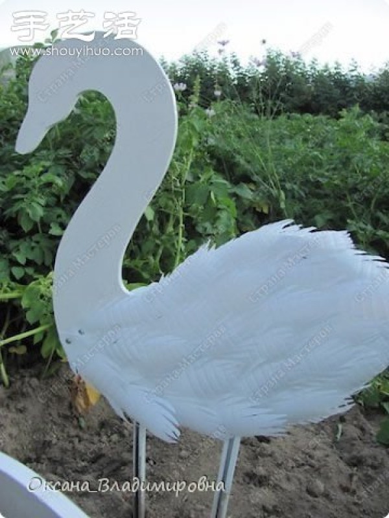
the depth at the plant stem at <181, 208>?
Approx. 2.300 m.
